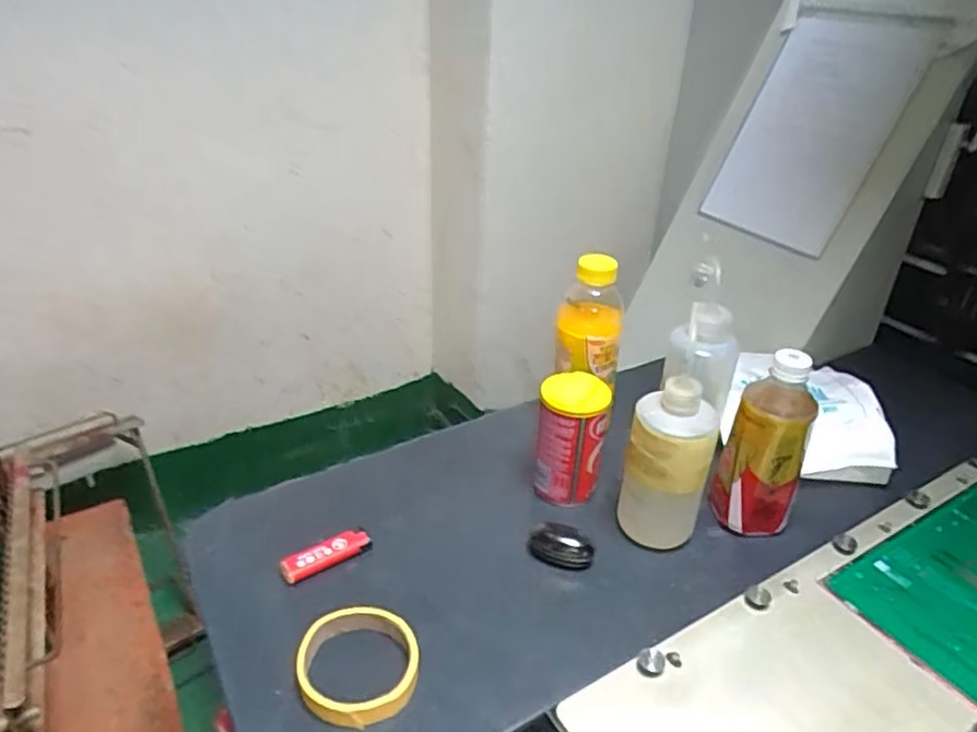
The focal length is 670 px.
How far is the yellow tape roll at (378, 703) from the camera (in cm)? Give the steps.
Edge pixels: (293, 666), (420, 666)
True span ≈ 9.5 cm
Span in the image = 420 − 293 = 127 px
Distance from the camera = focal length × true span ÷ span in the image = 670 × 9.5 ÷ 127 = 50.1 cm
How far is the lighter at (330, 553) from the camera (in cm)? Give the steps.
Edge pixels: (281, 576), (369, 536)
True span ≈ 8.6 cm
Span in the image = √((369 − 281)² + (576 − 536)²) = 97 px
Distance from the camera = focal length × true span ÷ span in the image = 670 × 8.6 ÷ 97 = 59.4 cm
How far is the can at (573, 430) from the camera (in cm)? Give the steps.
Edge pixels: (578, 371), (567, 505)
True span ≈ 13.3 cm
Span in the image = √((578 − 567)² + (505 − 371)²) = 134 px
Distance from the camera = focal length × true span ÷ span in the image = 670 × 13.3 ÷ 134 = 66.5 cm
